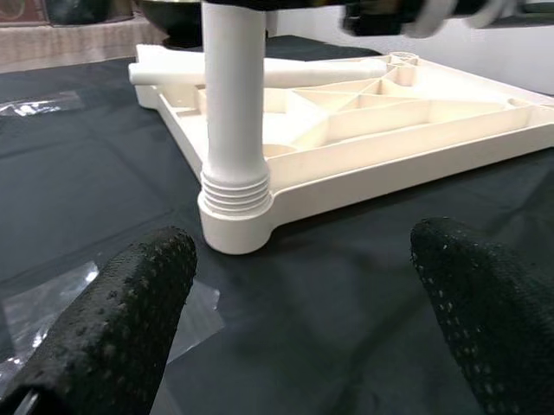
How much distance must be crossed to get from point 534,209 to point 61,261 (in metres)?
0.38

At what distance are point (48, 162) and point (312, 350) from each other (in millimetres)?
312

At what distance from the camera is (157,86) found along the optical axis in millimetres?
419

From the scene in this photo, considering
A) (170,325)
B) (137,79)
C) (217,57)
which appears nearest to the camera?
(170,325)

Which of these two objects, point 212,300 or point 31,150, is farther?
point 31,150

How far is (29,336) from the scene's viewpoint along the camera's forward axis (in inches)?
7.42

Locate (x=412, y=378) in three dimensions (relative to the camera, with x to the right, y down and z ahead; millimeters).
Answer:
(69, 89, 180)

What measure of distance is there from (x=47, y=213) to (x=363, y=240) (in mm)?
253

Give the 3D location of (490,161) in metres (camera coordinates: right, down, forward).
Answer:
(0.218, -0.049, 0.358)

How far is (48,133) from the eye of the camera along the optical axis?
0.39 meters

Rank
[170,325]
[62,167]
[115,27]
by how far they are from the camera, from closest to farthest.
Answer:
1. [170,325]
2. [62,167]
3. [115,27]

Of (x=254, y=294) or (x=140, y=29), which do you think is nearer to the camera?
(x=254, y=294)

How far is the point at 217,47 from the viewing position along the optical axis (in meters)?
0.19

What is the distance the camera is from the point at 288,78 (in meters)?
0.45

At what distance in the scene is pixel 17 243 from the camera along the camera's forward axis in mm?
249

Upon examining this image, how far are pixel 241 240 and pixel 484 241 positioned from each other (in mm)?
185

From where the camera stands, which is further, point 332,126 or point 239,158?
point 332,126

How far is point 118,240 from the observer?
0.26m

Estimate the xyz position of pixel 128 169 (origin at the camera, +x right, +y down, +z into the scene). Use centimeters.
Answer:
(-14.9, -3.8, 33.7)

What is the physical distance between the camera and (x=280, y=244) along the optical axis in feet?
0.87

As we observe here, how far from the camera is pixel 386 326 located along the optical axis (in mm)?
207

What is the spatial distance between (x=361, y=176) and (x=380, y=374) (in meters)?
0.15

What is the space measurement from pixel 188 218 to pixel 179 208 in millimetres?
15
